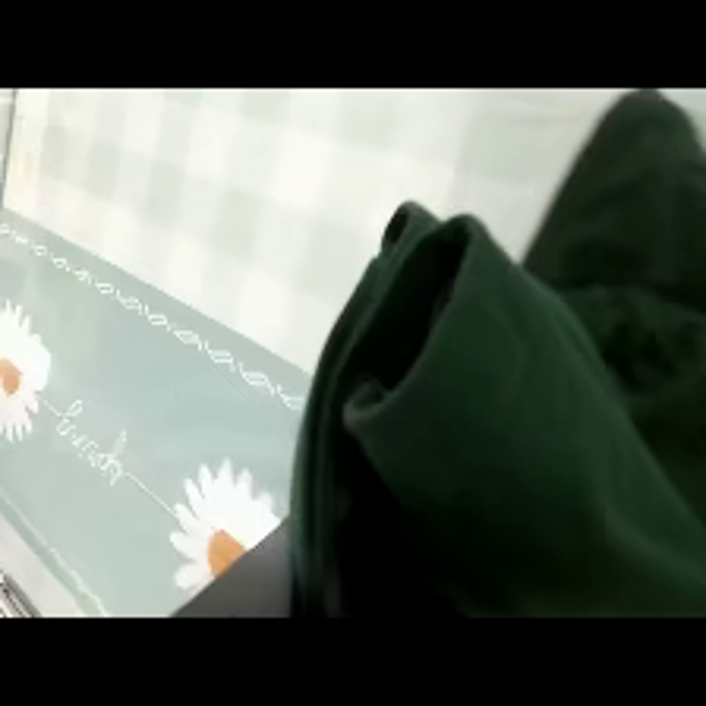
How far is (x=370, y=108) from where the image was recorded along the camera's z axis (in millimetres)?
371

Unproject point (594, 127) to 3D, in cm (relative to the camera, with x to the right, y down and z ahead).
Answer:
(11.5, -10.6, 29.0)

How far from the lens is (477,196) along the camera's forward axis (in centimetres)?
32.8

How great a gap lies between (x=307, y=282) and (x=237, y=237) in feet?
0.227

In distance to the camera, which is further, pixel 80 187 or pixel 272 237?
pixel 80 187

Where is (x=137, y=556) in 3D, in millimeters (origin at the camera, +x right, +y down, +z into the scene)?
(-126, 121, 538)

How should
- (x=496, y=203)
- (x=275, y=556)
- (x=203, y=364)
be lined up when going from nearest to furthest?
(x=275, y=556), (x=496, y=203), (x=203, y=364)

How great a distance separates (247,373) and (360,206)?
0.413ft

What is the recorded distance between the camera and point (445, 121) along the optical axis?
1.114ft

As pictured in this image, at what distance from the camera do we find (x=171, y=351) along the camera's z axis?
0.500 m

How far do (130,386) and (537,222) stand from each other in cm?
33.2

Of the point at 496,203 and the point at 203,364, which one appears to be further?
the point at 203,364

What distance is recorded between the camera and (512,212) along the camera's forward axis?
0.315 meters

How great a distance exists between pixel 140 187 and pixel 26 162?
0.620 ft

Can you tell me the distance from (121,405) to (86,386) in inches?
2.18

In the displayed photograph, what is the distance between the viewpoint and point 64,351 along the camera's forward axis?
0.610 meters

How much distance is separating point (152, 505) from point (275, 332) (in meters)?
0.178

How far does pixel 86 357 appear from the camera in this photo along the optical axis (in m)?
0.585

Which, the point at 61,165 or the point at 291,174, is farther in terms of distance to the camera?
the point at 61,165

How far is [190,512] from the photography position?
488 millimetres

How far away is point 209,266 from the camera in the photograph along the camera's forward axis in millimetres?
469

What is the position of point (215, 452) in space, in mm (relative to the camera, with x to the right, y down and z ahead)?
(-58, 38, 466)

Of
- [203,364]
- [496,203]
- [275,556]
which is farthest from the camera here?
[203,364]
